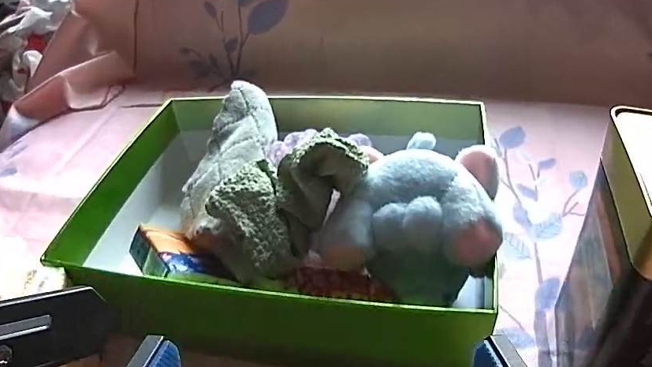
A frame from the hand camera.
The camera is separated from the blue plush toy by 23.9 cm.
The real width of the blue plush toy is roughly 7.9 cm.
The blue plush toy at (421, 223) lies at a distance from the green box at (360, 337) of about 6.6 cm.
